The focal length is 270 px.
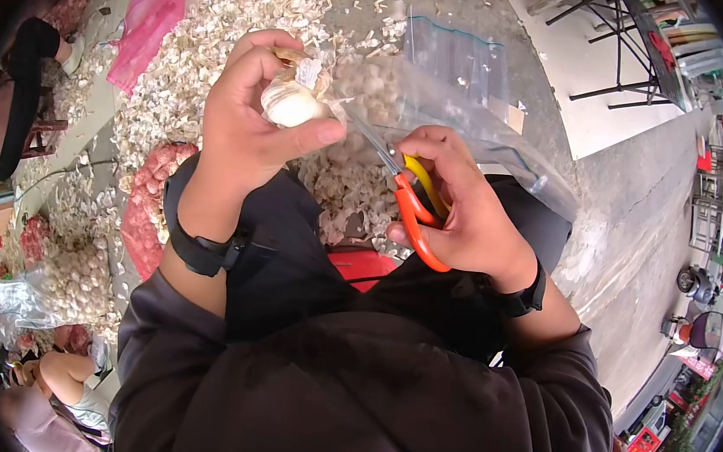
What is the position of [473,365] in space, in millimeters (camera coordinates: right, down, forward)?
(102, 126, 203)

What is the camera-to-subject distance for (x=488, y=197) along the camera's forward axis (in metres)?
0.193

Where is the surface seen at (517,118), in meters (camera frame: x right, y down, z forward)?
(0.530, -0.375, 0.745)

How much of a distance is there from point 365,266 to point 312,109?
1.929 ft

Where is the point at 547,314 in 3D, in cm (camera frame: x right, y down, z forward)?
(21.0, 9.8, 23.5)

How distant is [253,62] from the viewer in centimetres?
13.7

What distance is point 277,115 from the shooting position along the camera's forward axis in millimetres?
148

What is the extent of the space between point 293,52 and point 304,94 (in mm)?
32

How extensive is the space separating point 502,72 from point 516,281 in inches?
32.92

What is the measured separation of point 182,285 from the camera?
0.664 feet

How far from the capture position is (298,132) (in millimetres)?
151

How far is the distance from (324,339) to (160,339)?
172mm

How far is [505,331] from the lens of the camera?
0.280m

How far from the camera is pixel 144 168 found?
0.600 m

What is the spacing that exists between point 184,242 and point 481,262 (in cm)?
25.3

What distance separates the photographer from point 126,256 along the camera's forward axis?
0.686 m

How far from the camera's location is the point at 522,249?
0.705 ft

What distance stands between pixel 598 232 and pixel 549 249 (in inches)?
41.76
